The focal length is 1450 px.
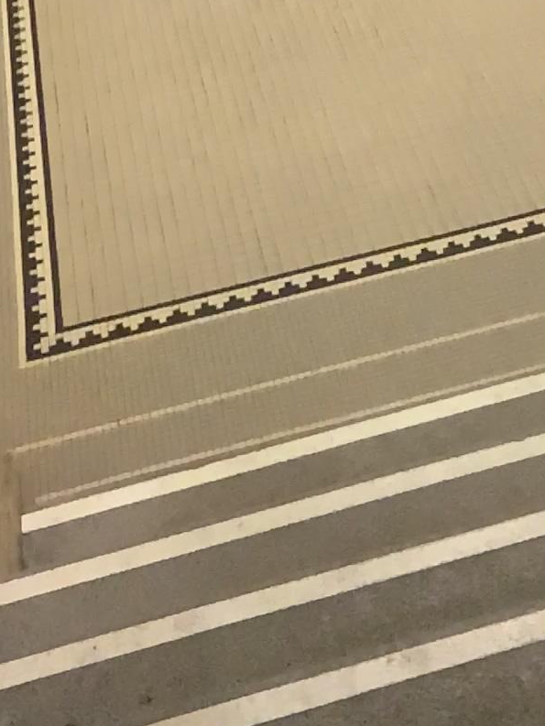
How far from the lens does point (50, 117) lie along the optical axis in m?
4.84

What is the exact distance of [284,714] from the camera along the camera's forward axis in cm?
240

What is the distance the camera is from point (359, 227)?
4191mm

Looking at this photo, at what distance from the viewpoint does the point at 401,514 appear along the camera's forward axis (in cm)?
299

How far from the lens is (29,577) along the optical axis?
10.2 ft

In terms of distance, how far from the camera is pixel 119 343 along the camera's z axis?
403cm

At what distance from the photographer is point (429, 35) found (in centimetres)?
484

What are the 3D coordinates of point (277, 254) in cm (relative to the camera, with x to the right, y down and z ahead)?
(1, -31, 417)

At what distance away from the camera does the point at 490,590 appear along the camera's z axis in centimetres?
263

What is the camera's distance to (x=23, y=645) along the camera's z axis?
9.34 feet
